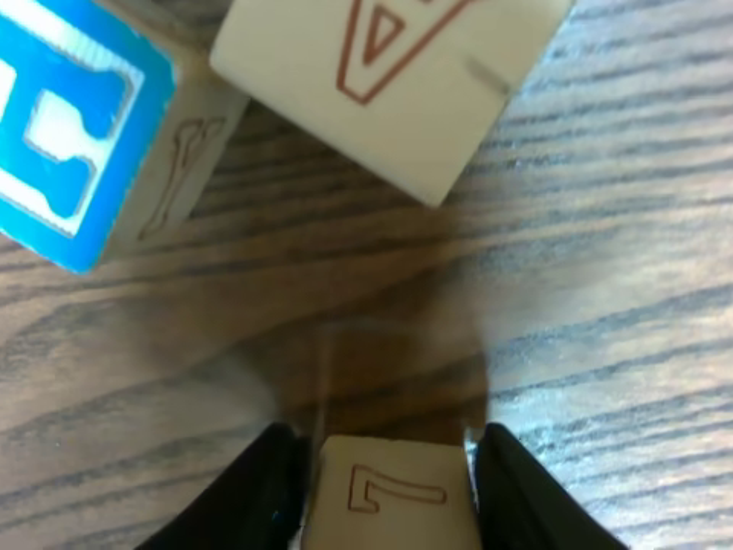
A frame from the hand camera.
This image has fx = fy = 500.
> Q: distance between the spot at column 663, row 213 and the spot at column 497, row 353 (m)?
Around 0.04 metres.
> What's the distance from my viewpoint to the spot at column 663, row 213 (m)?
Around 0.08 metres.
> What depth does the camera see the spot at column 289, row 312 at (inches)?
Around 4 inches.
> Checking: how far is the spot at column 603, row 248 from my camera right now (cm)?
Around 9 centimetres.
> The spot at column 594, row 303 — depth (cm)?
Around 9 centimetres.
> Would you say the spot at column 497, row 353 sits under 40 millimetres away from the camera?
No.
